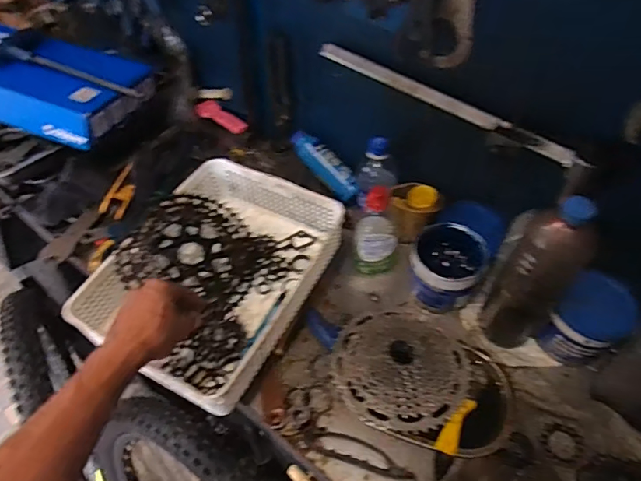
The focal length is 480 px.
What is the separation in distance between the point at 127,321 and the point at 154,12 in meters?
0.657

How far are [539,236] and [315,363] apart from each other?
1.081 feet

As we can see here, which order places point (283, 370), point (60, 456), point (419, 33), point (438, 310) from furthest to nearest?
1. point (438, 310)
2. point (283, 370)
3. point (419, 33)
4. point (60, 456)

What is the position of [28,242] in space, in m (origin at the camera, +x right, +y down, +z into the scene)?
(-0.617, 0.004, 1.019)

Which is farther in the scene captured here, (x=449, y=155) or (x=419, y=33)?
(x=449, y=155)

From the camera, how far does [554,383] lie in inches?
25.55

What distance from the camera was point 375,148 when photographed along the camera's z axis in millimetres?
721

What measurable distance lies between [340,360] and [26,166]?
1.924 ft

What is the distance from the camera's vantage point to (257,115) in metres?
0.928

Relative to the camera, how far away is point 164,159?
0.873 meters

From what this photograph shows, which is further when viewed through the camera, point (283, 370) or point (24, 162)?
point (24, 162)

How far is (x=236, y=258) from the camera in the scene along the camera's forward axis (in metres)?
0.719

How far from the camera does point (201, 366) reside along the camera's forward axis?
0.626 metres

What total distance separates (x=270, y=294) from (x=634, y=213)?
48.0 cm

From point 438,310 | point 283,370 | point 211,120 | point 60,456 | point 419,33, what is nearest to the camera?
point 60,456

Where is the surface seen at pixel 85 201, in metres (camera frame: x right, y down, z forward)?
(-0.411, -0.069, 0.844)

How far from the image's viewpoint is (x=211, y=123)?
0.994m

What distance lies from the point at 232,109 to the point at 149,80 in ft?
0.603

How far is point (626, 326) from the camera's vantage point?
1.949 ft

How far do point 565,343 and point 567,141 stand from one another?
0.269 m

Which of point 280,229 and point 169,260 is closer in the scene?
point 169,260

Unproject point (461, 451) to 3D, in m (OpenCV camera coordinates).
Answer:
(0.166, 0.248, 0.567)

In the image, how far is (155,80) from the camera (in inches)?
33.02
